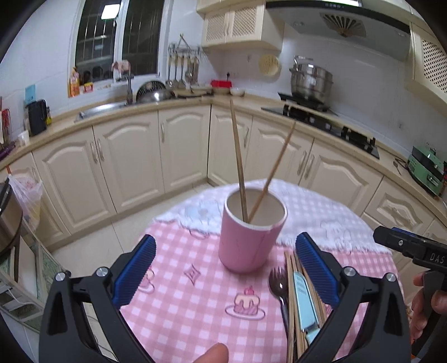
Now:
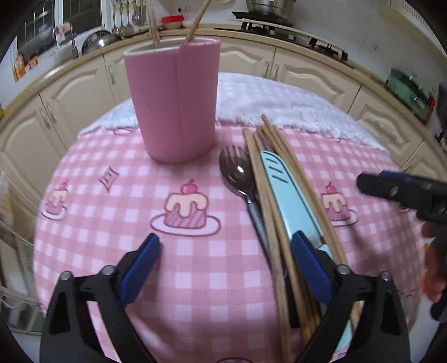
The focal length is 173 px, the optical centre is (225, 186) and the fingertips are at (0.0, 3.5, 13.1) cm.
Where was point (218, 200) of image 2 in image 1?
[265, 300]
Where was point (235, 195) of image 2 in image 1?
[275, 299]
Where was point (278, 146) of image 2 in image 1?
[304, 268]
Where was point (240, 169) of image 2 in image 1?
[281, 284]
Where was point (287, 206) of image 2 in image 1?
[302, 307]
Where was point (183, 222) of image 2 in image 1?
[245, 311]
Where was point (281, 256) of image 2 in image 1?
[294, 332]
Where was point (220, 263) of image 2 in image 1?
[262, 333]
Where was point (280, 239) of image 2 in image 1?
[295, 324]
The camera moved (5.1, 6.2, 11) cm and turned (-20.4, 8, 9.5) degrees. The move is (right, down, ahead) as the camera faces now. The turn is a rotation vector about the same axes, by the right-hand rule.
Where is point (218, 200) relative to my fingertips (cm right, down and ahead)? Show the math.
Same point in image 1: (265, 300)
Lens distortion: too large to triangulate
Estimated depth: about 14.4 cm
Right of the camera = (x - centre x) * depth / focal length = (218 - 225) * 14.4 / 173 = -0.6 cm
Down from the camera = (y - centre y) * depth / focal length = (200 - 186) * 14.4 / 173 = 1.2 cm
From the fingertips = (right, down, depth) - fingertips = (-0.6, 1.2, 14.4) - (0.0, 3.5, 13.1) = (-0.6, -2.3, 1.3) cm
Is that point where the fingertips would close? no
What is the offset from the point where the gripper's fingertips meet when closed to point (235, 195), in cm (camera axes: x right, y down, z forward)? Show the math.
Same point in image 1: (275, 299)
Lens distortion: too large to triangulate
Estimated depth: about 14.8 cm
Right of the camera = (x - centre x) * depth / focal length = (235 - 225) * 14.8 / 173 = 0.9 cm
Down from the camera = (y - centre y) * depth / focal length = (195 - 186) * 14.8 / 173 = 0.8 cm
From the fingertips = (right, down, depth) - fingertips = (0.9, 0.8, 14.8) - (0.0, 3.5, 13.1) = (0.9, -2.7, 1.7) cm
Is that point where the fingertips would close? no
